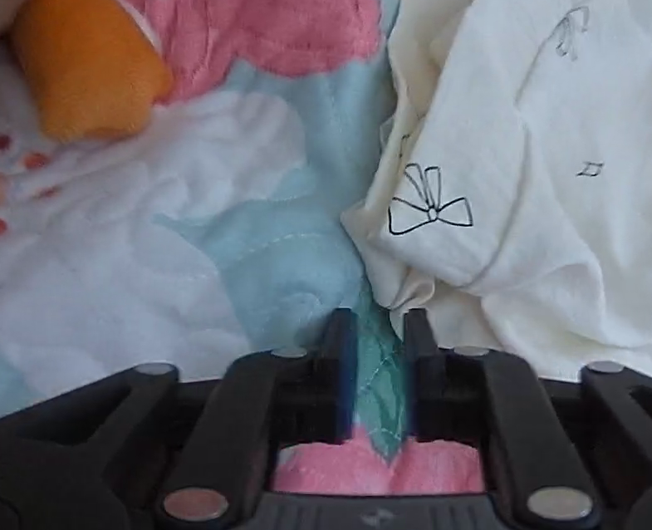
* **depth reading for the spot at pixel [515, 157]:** 0.18 m
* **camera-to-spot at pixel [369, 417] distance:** 0.17 m
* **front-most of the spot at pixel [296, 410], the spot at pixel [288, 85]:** the spot at pixel [296, 410]
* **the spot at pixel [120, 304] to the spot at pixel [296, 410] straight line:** 0.07 m
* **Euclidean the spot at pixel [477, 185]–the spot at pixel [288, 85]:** 0.06 m
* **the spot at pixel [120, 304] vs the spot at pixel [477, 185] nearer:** the spot at pixel [120, 304]
